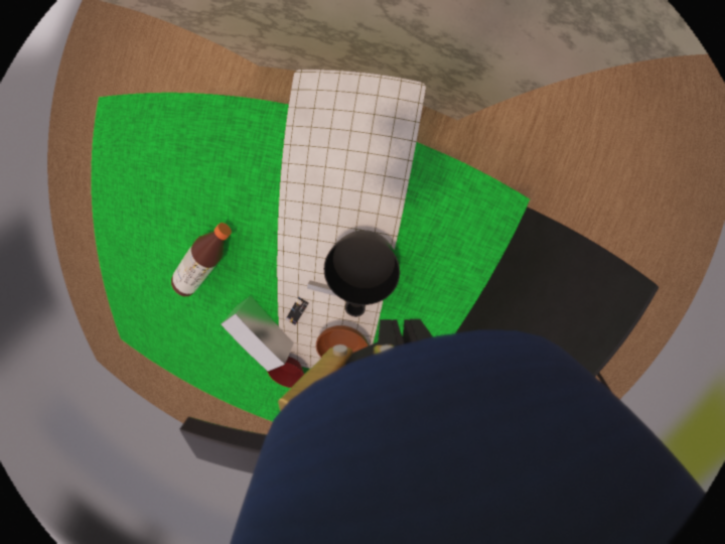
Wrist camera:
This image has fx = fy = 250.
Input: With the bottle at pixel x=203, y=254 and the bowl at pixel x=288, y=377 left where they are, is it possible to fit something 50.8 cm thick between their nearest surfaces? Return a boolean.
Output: false
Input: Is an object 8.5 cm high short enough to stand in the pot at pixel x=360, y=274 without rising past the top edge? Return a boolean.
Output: false
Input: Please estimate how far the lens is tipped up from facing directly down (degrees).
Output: 27
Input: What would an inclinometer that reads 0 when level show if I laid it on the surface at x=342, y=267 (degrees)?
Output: 0
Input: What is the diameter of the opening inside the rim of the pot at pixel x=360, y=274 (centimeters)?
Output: 11.9
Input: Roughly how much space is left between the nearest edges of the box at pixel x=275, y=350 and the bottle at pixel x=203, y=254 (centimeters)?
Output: 9.4
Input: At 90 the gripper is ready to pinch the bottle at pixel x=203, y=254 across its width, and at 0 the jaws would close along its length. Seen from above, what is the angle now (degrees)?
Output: 39
